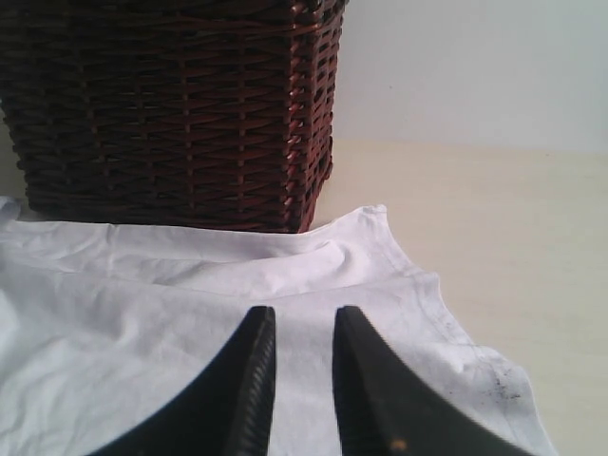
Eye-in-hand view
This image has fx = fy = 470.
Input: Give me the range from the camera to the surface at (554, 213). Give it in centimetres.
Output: 49.9 centimetres
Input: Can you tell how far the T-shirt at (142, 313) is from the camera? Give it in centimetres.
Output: 34.6 centimetres
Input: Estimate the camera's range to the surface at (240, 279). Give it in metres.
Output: 0.383 metres
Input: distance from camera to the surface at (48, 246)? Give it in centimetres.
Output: 40.8 centimetres
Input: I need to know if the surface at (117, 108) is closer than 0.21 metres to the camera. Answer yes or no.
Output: no
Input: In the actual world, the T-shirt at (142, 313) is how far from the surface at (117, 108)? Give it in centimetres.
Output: 16.2 centimetres
